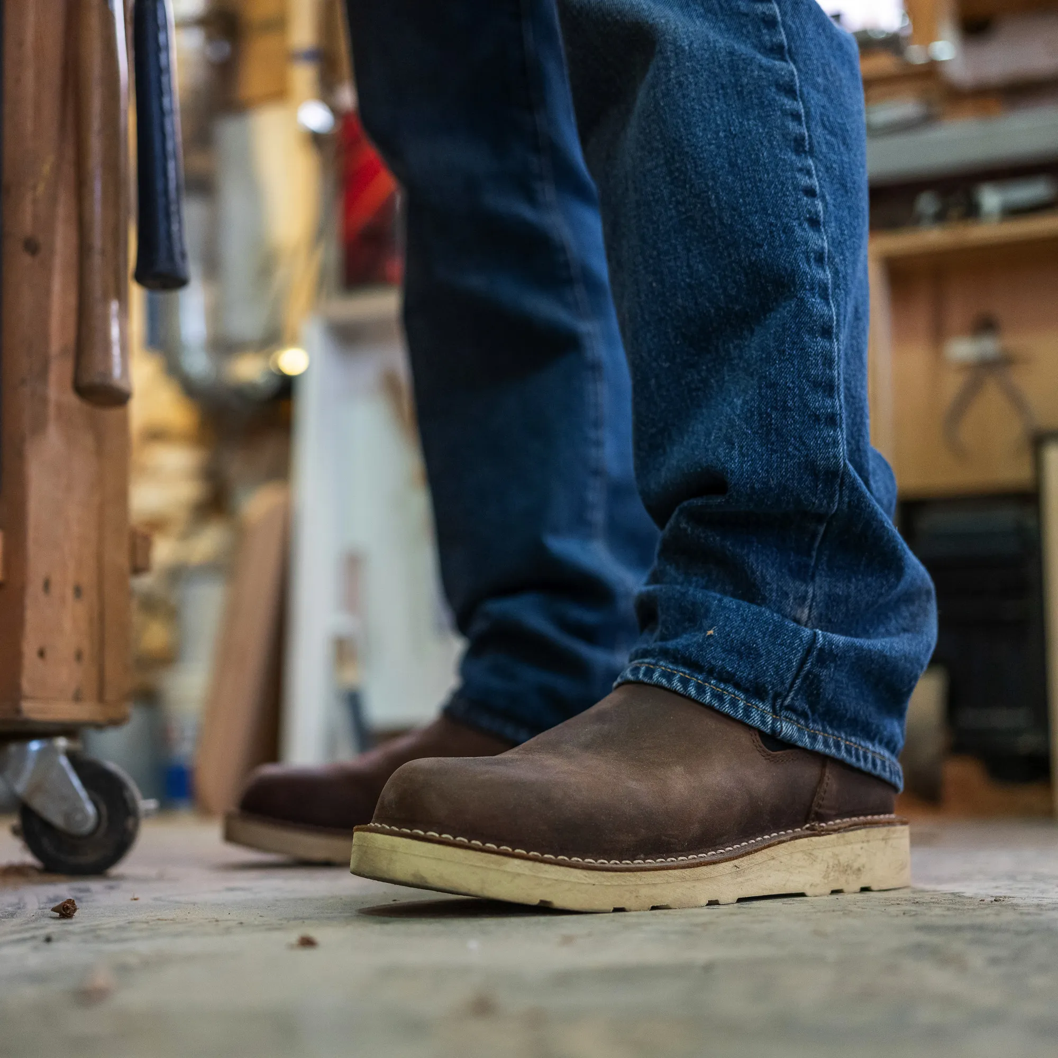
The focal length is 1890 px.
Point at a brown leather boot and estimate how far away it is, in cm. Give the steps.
Position in the image: (636, 814)
Endpoints: (356, 831), (898, 819)
Span in the image = √((898 − 356)² + (831 − 819)²) = 542 px
Real span ≈ 27.5 cm
Depth = focal length × real span / span in the image = 1890 × 27.5 / 542 = 95.9 cm
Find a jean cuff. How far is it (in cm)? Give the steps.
Position in the image: (764, 718)
Endpoints: (628, 665), (901, 773)
Span in the image = √((901 − 628)² + (773 − 665)²) = 294 px
Real span ≈ 15.6 cm
Depth = focal length × real span / span in the image = 1890 × 15.6 / 294 = 100.3 cm
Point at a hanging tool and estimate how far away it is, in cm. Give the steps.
Position in the image: (978, 374)
Endpoints: (964, 457), (984, 315)
Span in the image = √((984 − 964)² + (457 − 315)²) = 143 px
Real span ≈ 21.0 cm
Depth = focal length × real span / span in the image = 1890 × 21.0 / 143 = 277.6 cm
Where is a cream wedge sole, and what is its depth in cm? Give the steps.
Position in the image: (646, 886)
Endpoints: (358, 874), (909, 869)
Span in the image = √((909 − 358)² + (874 − 869)²) = 551 px
Real span ≈ 27.5 cm
Depth = focal length × real span / span in the image = 1890 × 27.5 / 551 = 94.3 cm
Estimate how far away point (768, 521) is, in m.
1.002
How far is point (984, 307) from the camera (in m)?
2.790
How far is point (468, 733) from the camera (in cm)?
129.9
